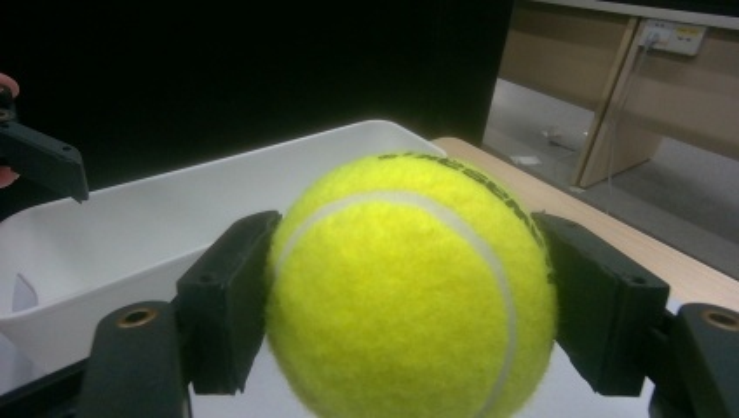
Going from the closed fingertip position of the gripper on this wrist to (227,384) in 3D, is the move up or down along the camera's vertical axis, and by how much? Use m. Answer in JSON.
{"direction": "down", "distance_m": 0.022}

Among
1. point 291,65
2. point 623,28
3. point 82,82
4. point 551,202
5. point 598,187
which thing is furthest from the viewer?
point 598,187

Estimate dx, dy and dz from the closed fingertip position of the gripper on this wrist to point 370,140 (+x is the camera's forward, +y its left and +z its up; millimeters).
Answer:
(235, 7, 69)

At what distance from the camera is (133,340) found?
5.1 cm

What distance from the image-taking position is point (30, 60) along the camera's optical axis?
0.83 meters

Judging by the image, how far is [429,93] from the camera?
1439 millimetres

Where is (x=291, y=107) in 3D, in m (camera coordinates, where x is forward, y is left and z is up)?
(1.210, 0.245, 0.324)

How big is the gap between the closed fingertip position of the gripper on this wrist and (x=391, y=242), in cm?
4.5

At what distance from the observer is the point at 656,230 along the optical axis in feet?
4.86

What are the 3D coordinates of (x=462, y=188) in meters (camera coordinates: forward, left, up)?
(0.074, -0.018, 0.004)

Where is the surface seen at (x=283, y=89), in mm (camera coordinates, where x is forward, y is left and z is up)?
(1161, 262, 365)

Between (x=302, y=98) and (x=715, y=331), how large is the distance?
1239 mm

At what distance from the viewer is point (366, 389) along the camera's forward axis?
0.07m

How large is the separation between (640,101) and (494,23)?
68.5 cm

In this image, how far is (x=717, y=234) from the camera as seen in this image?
146.5 cm

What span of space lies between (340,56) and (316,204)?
1221 mm

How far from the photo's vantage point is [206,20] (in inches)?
37.34

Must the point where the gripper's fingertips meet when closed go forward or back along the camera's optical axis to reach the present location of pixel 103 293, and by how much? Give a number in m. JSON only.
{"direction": "forward", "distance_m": 0.069}

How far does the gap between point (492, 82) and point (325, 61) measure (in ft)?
1.91

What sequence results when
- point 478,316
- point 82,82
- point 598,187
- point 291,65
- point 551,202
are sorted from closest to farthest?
point 478,316 → point 551,202 → point 82,82 → point 291,65 → point 598,187

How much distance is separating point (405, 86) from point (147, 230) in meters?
1.24

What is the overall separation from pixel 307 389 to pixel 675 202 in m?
2.05

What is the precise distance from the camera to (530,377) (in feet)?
0.24

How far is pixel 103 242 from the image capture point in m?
0.26

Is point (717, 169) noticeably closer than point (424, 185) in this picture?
No

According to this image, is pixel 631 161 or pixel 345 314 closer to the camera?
pixel 345 314

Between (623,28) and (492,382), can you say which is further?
(623,28)
